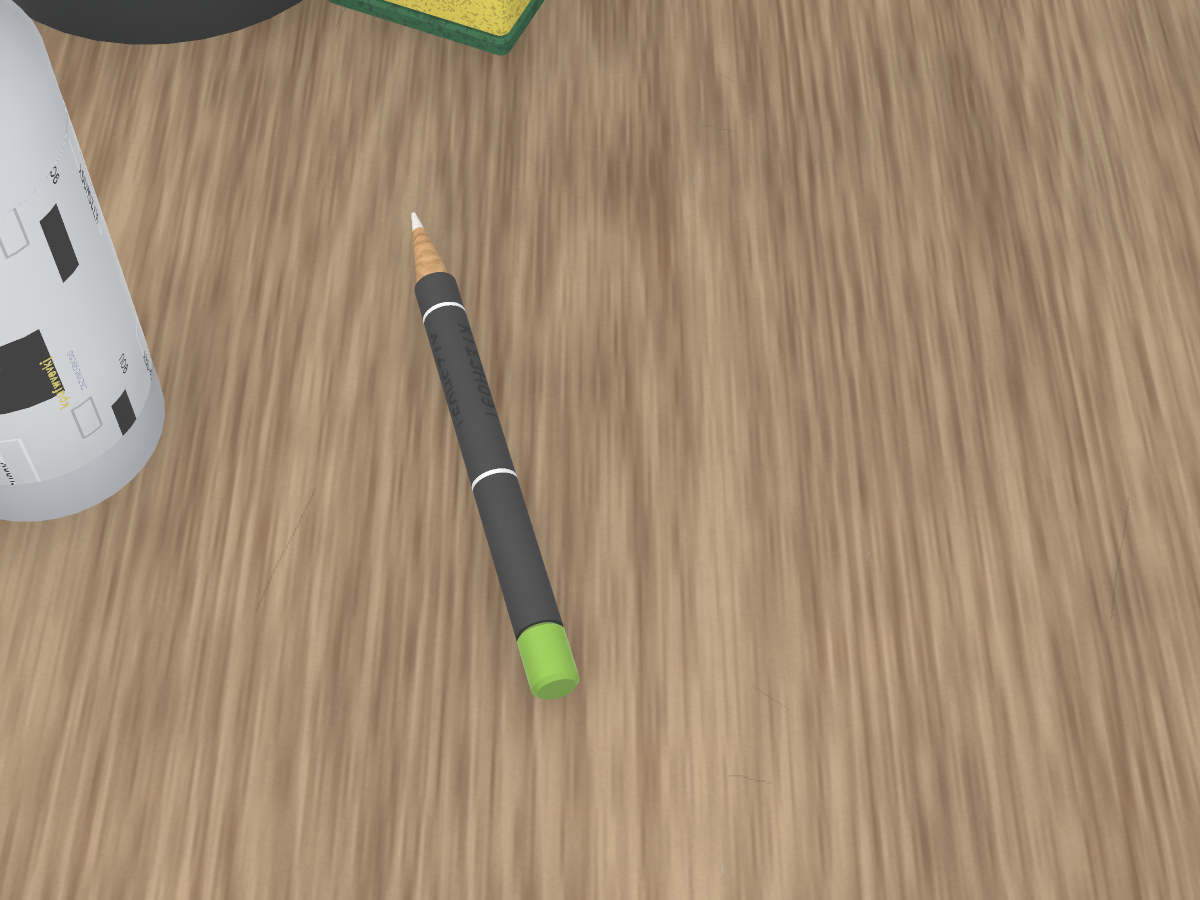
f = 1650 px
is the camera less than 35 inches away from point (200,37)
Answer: yes
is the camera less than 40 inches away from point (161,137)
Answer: yes
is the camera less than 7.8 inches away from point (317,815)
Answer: no
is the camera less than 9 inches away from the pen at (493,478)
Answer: no
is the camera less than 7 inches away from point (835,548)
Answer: no
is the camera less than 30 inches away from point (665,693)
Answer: yes
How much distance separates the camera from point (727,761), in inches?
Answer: 13.2
